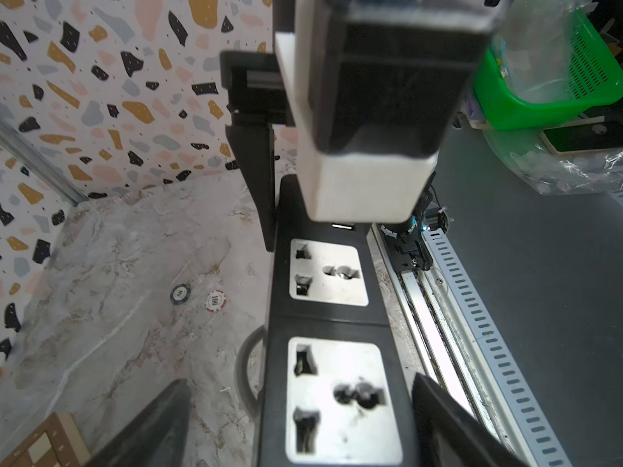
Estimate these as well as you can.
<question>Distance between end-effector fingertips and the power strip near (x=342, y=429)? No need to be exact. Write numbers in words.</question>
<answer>three centimetres</answer>
